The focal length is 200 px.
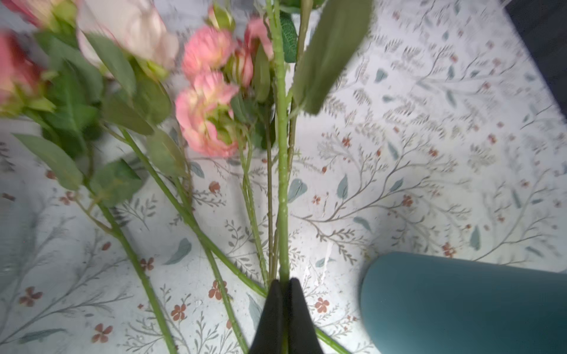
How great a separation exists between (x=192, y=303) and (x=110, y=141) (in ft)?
0.56

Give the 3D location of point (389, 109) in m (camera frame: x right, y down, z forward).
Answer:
(0.156, -0.093, 0.293)

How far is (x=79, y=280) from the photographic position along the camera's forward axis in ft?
0.55

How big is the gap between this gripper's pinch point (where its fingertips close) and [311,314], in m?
0.13

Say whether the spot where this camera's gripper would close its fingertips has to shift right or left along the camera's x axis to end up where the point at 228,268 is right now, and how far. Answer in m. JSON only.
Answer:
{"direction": "left", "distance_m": 0.053}

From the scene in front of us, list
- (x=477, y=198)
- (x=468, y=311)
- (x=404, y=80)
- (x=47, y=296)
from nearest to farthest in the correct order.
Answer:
(x=468, y=311)
(x=47, y=296)
(x=477, y=198)
(x=404, y=80)

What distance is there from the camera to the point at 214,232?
0.20 meters

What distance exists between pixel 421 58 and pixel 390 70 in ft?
0.25

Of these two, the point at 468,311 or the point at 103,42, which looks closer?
the point at 468,311

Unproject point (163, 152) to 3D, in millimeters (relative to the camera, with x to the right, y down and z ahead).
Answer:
(-110, -22, 182)

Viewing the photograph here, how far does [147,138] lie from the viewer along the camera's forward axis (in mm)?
176

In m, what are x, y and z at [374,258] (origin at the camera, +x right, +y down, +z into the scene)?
(0.105, 0.088, 0.228)

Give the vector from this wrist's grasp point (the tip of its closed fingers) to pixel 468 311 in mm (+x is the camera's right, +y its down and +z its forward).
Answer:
(111, 24, 24)

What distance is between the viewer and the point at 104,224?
18.3cm

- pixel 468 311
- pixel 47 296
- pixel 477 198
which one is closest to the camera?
pixel 468 311

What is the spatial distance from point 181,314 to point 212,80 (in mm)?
198

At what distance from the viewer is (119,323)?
6.56 inches

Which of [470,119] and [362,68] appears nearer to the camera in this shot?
[362,68]

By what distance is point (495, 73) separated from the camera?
1.219 feet

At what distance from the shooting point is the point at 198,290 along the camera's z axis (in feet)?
0.60

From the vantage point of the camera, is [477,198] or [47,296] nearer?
[47,296]

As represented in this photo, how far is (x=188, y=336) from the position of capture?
0.571 ft

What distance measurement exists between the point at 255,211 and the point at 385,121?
220mm

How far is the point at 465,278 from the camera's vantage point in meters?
0.13

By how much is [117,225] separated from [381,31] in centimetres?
44.5

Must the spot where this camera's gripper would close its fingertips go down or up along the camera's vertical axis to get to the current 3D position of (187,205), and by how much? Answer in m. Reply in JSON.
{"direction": "up", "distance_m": 0.025}

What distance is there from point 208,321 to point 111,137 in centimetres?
19.6
